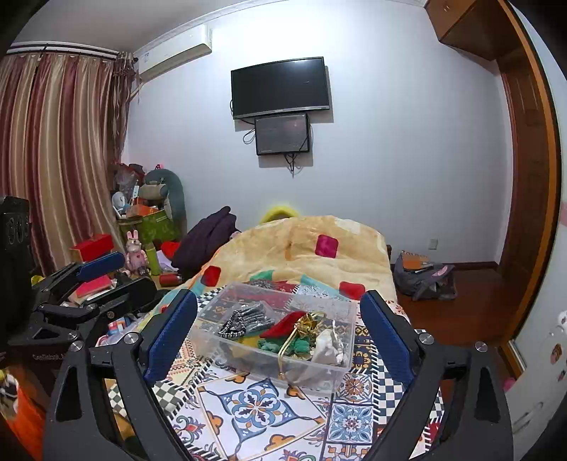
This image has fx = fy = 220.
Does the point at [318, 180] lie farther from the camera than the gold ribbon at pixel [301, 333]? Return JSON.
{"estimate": true}
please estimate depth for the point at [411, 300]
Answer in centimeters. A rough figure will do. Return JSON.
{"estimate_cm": 127}
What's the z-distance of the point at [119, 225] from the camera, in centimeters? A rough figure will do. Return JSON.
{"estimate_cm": 158}
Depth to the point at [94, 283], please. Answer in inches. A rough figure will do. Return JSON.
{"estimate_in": 32}
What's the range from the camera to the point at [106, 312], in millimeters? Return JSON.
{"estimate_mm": 93}
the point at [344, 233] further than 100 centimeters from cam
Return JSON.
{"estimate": false}
